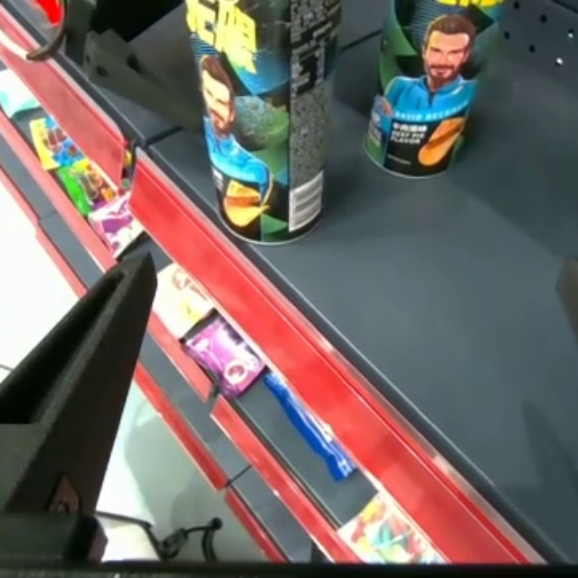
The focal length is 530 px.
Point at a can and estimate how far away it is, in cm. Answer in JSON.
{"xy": [264, 40], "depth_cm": 20.0}
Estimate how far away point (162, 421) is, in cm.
116.1
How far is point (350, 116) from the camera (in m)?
0.38
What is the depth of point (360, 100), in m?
0.39
